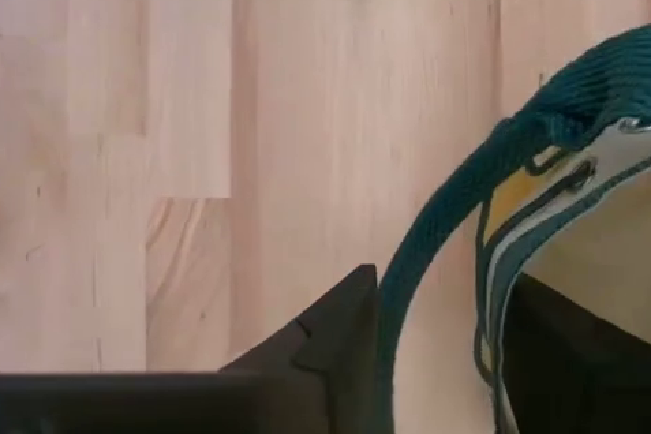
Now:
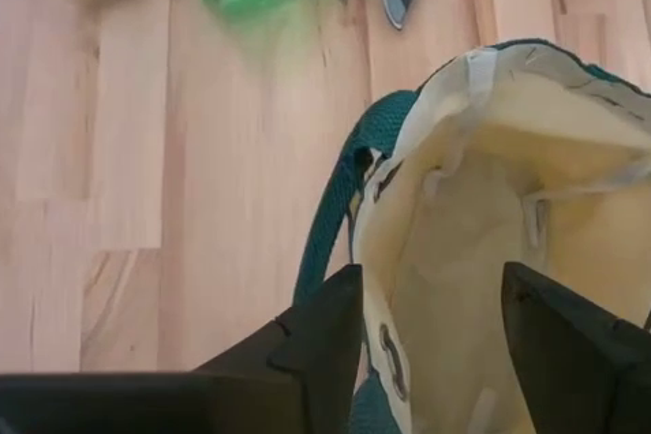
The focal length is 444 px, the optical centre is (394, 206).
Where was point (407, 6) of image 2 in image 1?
out of view
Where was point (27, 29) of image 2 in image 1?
out of view
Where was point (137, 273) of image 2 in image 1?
[204, 227]
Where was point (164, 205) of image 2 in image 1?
[234, 145]
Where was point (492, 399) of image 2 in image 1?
hidden
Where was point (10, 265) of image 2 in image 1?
[65, 211]
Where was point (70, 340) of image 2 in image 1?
[133, 301]
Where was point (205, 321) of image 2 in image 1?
[284, 289]
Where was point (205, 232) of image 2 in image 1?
[283, 181]
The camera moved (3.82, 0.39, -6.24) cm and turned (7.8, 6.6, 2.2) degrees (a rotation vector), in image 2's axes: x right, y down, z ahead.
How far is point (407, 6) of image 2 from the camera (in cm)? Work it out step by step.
Same point in image 1: out of view, so can't triangulate
Estimated depth ≈ 31.1 cm
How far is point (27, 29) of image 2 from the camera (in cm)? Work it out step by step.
Same point in image 1: out of view, so can't triangulate
Estimated depth ≈ 30.2 cm
